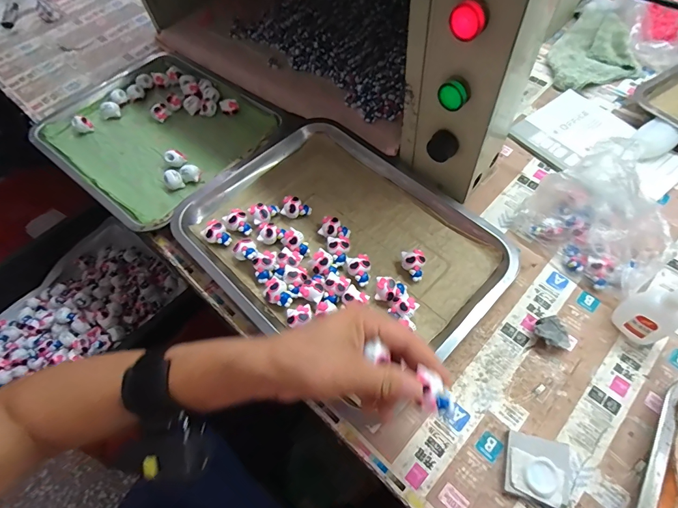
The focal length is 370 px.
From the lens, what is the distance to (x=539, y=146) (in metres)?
0.490

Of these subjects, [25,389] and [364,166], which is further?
[364,166]

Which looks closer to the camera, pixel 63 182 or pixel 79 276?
pixel 79 276

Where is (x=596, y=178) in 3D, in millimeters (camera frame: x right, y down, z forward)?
(263, -77, 367)

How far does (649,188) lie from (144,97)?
0.746 m

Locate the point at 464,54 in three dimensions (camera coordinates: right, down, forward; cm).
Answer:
(11.0, -17.3, 32.3)

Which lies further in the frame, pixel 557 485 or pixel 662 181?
pixel 662 181

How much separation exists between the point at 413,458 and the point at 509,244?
244 mm

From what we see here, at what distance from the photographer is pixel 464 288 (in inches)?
15.67

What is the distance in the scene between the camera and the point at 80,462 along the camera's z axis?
998 millimetres

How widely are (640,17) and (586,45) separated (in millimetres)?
88

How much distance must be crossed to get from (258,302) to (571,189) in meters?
0.357

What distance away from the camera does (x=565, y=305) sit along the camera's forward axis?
38.2 centimetres

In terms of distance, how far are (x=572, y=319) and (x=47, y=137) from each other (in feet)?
2.457

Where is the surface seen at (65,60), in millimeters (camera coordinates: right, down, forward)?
(-499, -353, 725)

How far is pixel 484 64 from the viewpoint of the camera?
0.318m

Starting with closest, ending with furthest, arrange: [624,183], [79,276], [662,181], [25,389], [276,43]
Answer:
[25,389] → [624,183] → [662,181] → [276,43] → [79,276]

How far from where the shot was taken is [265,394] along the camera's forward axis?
0.277 metres

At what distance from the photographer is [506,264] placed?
1.288 ft

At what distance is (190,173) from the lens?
1.636 feet

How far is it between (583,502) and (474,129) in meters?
0.350

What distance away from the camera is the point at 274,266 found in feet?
1.366

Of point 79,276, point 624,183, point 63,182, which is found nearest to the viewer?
point 624,183
